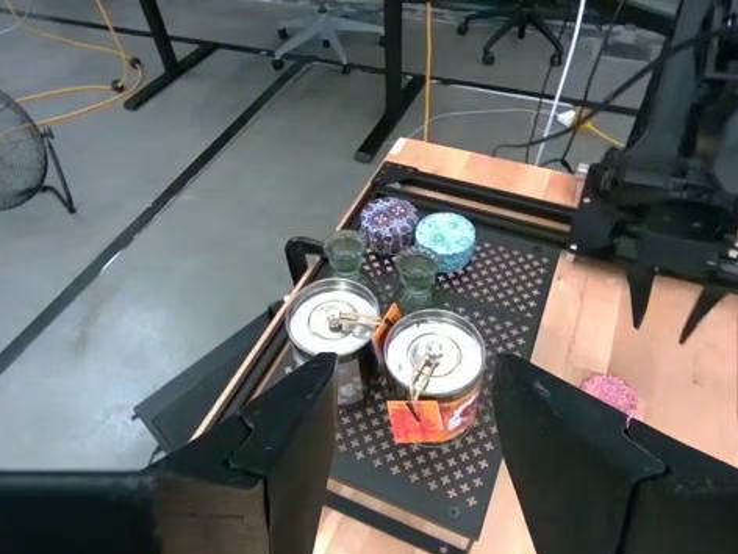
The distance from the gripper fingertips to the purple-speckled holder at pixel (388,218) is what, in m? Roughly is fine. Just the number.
0.45
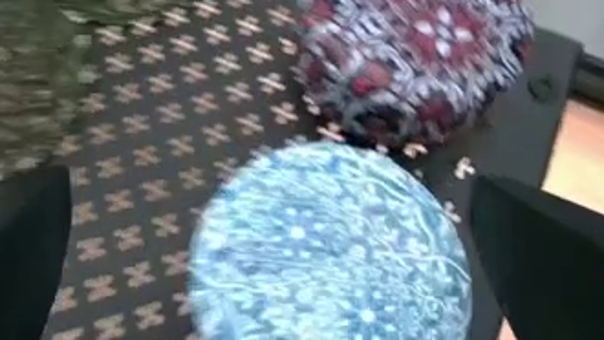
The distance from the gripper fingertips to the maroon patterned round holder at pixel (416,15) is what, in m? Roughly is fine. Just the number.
0.07
